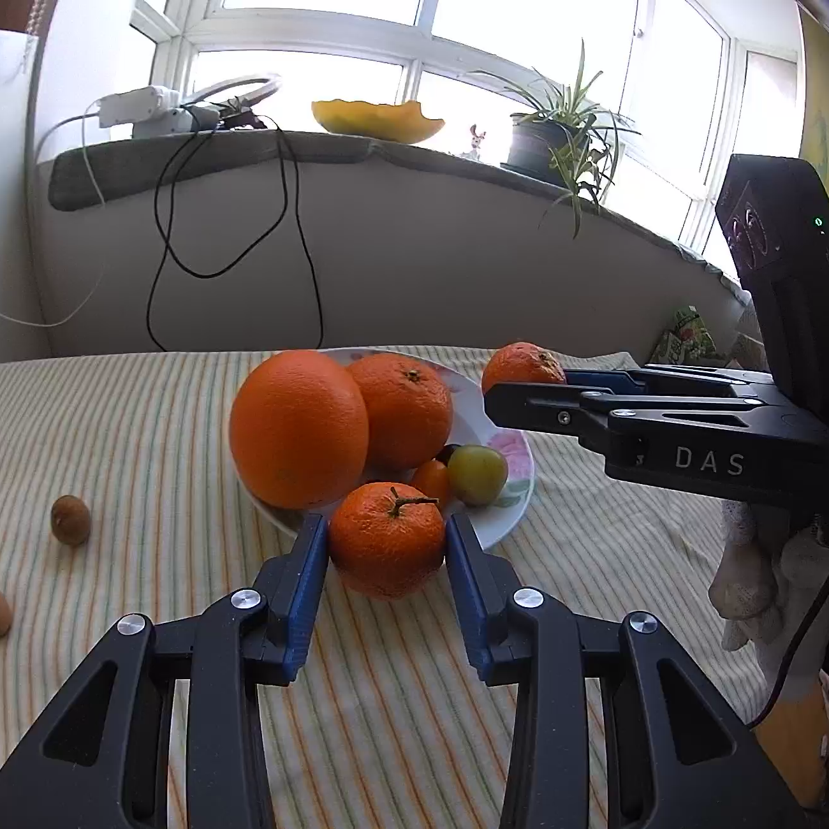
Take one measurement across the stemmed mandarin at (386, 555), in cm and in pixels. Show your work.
Actual size ≈ 3.5 cm
Edge pixels: (386, 482), (386, 599)
Apparent size = 599 − 482 = 117 px
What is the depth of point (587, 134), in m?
0.37
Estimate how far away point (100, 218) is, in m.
0.34
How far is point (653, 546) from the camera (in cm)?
22.2
